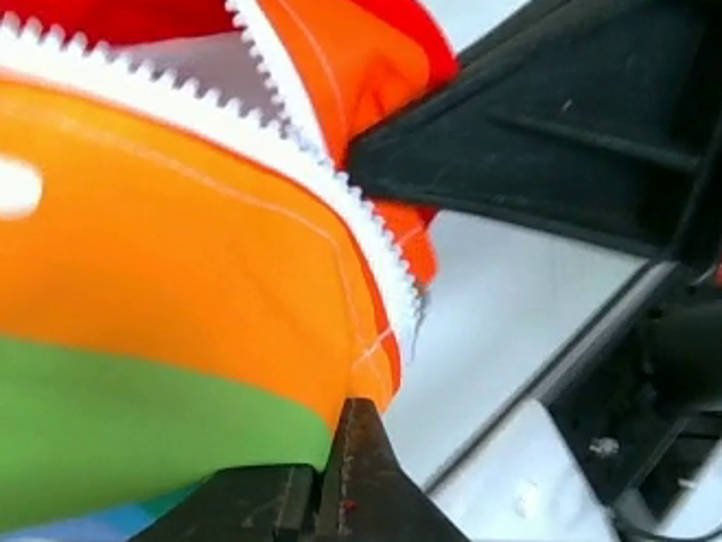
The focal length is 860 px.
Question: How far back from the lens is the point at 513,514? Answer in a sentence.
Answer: The depth at the point at 513,514 is 0.434 meters.

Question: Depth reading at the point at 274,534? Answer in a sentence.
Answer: The point at 274,534 has a depth from the camera of 0.084 meters.

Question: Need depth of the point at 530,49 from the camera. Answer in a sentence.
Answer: From the viewpoint of this photo, the point at 530,49 is 0.190 meters away.

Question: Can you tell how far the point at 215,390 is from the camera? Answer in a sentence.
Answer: The estimated depth of the point at 215,390 from the camera is 0.114 meters.

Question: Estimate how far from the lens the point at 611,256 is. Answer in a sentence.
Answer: The camera sees the point at 611,256 at a depth of 0.524 meters.

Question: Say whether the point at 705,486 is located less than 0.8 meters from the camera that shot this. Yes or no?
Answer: Yes

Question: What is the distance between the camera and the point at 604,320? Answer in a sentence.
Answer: The depth at the point at 604,320 is 0.507 meters.

